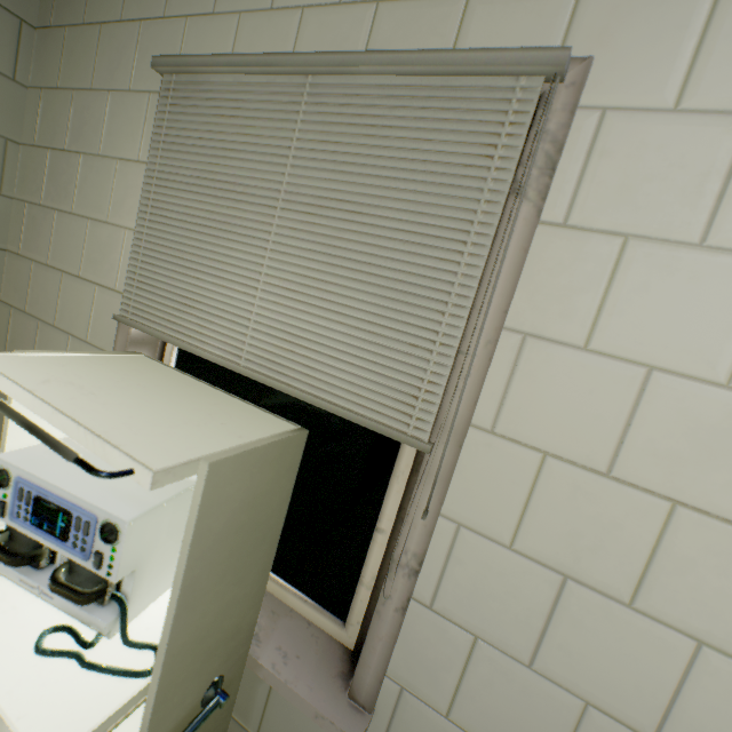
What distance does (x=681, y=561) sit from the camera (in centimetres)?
75

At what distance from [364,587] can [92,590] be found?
762mm

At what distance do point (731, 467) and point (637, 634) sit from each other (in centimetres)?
40

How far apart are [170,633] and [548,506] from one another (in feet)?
2.60

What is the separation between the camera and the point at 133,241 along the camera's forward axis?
135 centimetres

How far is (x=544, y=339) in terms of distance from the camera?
0.84 m

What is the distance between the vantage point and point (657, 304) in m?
0.75

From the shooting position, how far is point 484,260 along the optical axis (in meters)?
0.85

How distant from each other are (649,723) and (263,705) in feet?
3.57

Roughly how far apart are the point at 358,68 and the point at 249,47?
49 centimetres

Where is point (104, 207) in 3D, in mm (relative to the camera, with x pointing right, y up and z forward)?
(-1056, 640, 1479)

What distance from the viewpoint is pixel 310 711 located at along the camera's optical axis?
100cm

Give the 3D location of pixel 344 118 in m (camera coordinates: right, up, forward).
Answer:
(-0.06, 0.67, 0.99)

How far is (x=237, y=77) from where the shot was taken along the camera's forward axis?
3.72 ft

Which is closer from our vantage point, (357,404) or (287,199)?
(357,404)

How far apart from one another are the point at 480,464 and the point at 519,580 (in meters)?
0.28

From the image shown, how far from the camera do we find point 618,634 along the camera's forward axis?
31.3 inches

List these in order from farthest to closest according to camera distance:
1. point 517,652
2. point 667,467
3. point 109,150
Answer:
point 109,150, point 517,652, point 667,467

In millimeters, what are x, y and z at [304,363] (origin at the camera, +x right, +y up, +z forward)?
(-177, 8, 1058)

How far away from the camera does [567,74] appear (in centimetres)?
79

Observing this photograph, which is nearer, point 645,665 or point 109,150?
point 645,665

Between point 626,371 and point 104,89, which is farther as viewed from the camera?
point 104,89

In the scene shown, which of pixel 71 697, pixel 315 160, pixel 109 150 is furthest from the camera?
pixel 109 150
